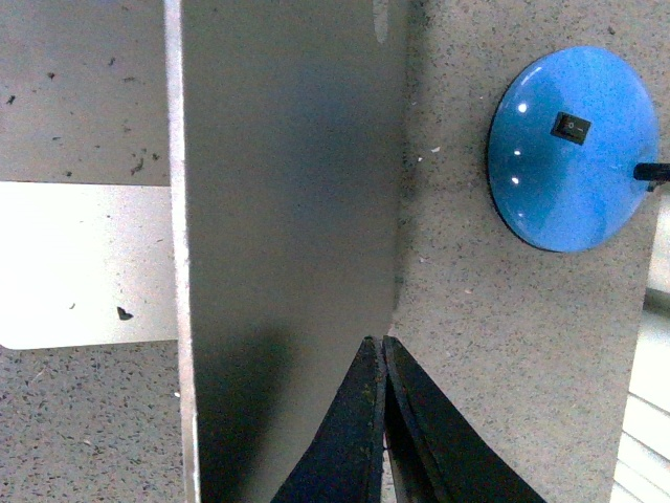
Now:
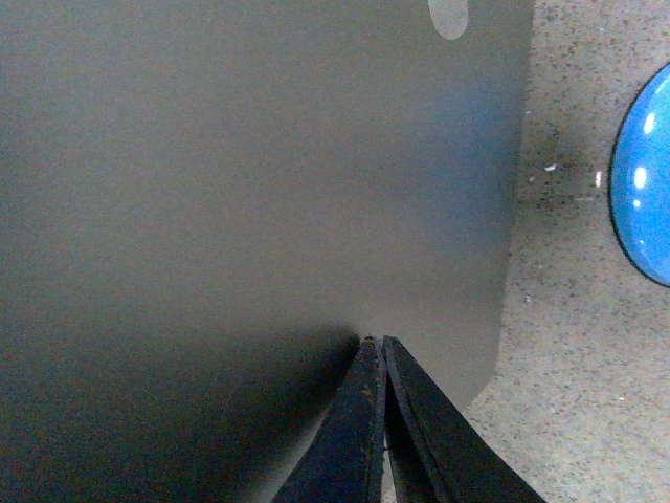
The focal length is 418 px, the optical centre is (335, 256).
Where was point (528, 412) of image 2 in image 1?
[426, 356]
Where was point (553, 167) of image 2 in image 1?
[438, 149]
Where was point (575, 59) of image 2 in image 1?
[452, 59]
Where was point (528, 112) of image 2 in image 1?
[414, 103]
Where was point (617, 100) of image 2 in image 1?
[490, 93]
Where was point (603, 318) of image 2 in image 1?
[488, 276]
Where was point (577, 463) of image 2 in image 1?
[471, 399]
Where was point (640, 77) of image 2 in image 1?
[508, 74]
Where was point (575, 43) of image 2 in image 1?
[451, 46]
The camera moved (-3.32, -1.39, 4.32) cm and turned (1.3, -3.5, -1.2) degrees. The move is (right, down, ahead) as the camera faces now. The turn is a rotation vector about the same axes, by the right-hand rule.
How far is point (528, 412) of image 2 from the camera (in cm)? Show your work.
Same point in image 1: (426, 356)
Lens distortion: small
Corrected for the turn = (426, 356) rotated by (-1.3, 3.5, 1.2) degrees = (451, 370)
Shift in x = 451 - 528 = -77 px
Pixels from centre = 451 - 335 = 116 px
Depth = (focal length × move right - pixels from centre × move ahead) / shift = (418 × (-3.32) - 116 × 4.32) / (-77) = (-1387.76 - 501.12) / (-77) = -1888.88 / (-77) = 24.5 cm
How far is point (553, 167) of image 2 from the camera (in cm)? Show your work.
Same point in image 1: (438, 149)
Lens distortion: small
Corrected for the turn = (438, 149) rotated by (-1.3, 3.5, 1.2) degrees = (467, 160)
Shift in x = 467 - 553 = -86 px
Pixels from centre = 467 - 335 = 132 px
Depth = (focal length × move right - pixels from centre × move ahead) / shift = (418 × (-3.32) - 132 × 4.32) / (-86) = (-1387.76 - 570.24) / (-86) = -1958 / (-86) = 22.8 cm
